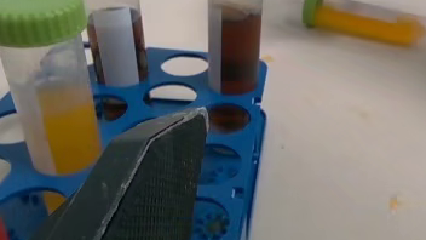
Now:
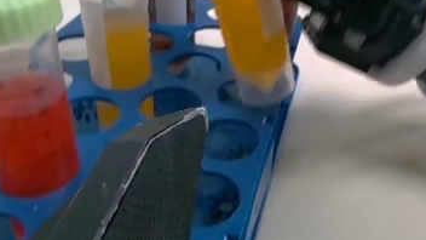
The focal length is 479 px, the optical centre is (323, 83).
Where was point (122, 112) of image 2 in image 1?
hidden
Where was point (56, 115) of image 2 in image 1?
out of view
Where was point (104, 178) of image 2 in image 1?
on the gripper
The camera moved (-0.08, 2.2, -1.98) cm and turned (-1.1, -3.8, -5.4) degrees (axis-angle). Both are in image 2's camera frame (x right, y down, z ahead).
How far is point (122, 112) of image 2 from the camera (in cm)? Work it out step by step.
Same point in image 1: hidden, so can't triangulate
Depth by eye ≈ 21.4 cm
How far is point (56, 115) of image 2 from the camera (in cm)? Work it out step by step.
Same point in image 1: out of view, so can't triangulate
Depth by eye ≈ 16.2 cm
